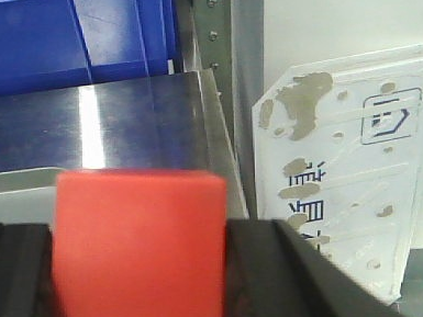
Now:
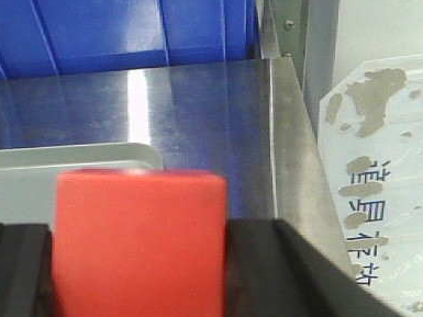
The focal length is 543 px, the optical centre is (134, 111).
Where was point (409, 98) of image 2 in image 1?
[337, 99]
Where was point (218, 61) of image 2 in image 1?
[141, 77]
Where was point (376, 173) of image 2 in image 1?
[312, 174]
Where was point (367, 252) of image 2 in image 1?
hidden
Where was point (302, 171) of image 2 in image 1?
hidden
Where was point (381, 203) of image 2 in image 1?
[320, 203]
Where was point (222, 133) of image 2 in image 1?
[144, 151]
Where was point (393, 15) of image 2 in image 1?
[316, 21]
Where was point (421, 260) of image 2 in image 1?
[362, 255]
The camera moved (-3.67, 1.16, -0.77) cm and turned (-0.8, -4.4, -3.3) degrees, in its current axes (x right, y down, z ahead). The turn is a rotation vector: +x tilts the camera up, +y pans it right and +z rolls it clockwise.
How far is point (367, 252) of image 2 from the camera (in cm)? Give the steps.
In image 1: hidden, so can't triangulate
Depth ≈ 103.0 cm
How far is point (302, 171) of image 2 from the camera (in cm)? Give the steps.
In image 1: hidden, so can't triangulate
Depth ≈ 45.0 cm
